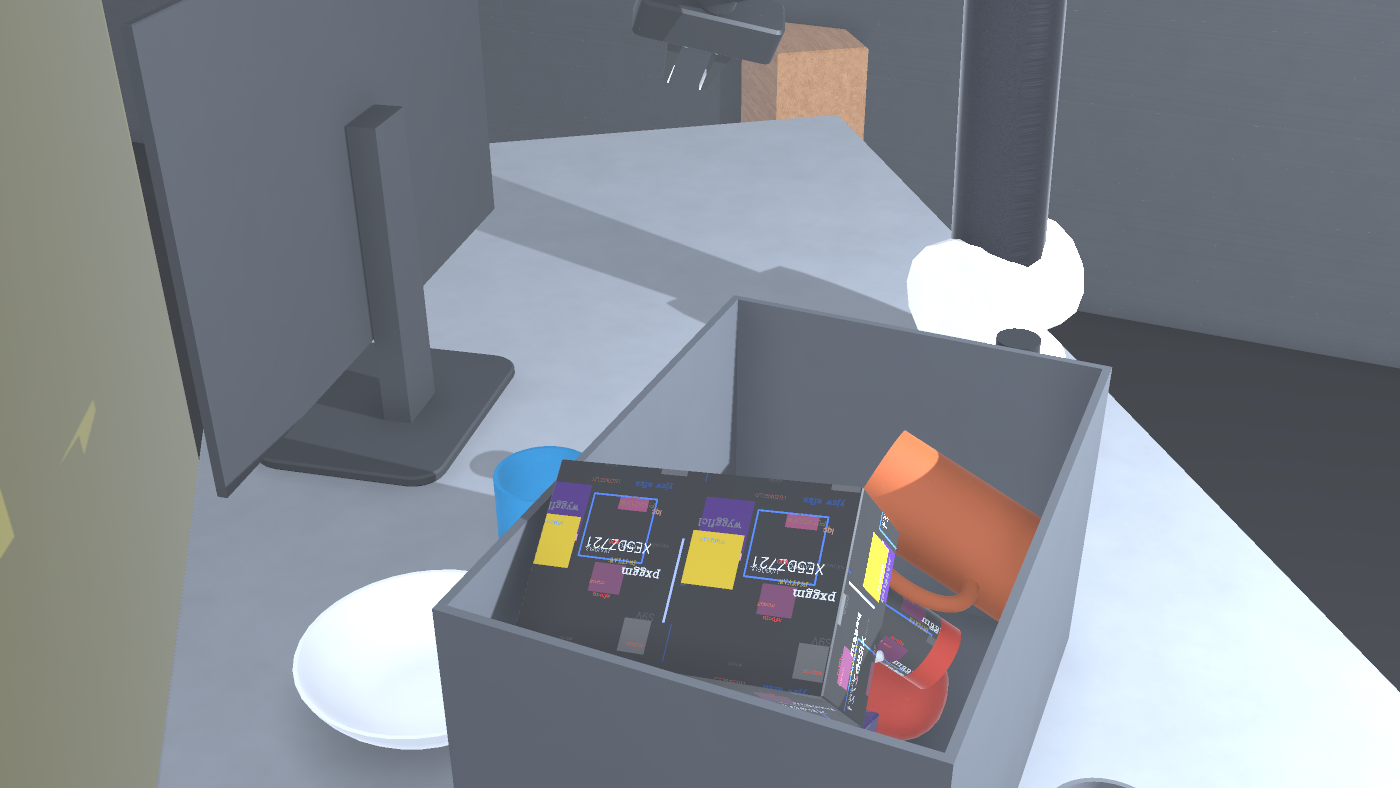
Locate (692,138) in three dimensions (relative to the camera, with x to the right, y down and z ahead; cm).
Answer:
(-1.0, -34.3, 191.2)

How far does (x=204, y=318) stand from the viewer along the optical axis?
95.6 cm

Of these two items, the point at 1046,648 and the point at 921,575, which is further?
the point at 921,575

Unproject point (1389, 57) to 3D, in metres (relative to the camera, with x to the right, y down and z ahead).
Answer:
(1.352, -0.660, 2.792)

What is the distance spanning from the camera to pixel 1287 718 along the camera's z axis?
0.94 m

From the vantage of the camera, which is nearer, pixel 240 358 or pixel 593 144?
pixel 240 358

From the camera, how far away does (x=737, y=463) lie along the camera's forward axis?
1055mm

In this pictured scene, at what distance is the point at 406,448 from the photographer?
1.22 m

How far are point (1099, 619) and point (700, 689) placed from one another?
484mm

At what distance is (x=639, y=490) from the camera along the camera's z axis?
739 mm

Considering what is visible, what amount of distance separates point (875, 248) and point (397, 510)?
0.68 metres

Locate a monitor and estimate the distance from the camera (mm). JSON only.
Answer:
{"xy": [319, 224], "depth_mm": 1101}

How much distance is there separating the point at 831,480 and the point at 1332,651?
0.37 m

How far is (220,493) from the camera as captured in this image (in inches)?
39.80

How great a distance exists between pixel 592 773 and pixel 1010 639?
0.22 metres

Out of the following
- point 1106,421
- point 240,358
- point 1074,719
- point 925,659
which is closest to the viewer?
point 925,659

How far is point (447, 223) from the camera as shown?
1352mm

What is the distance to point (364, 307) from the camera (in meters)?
1.20
